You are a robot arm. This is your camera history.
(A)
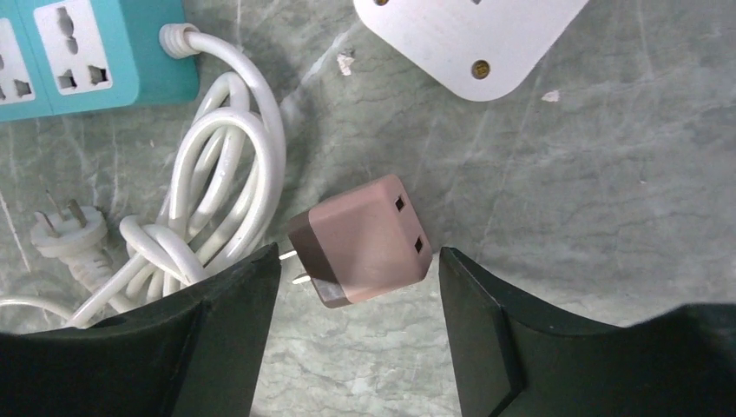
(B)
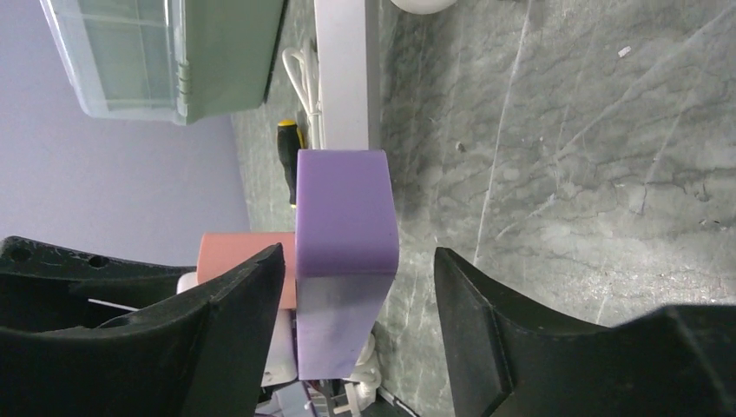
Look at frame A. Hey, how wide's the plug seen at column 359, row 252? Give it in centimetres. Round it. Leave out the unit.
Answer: 5
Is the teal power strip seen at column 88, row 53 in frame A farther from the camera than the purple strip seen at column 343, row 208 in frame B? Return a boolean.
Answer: true
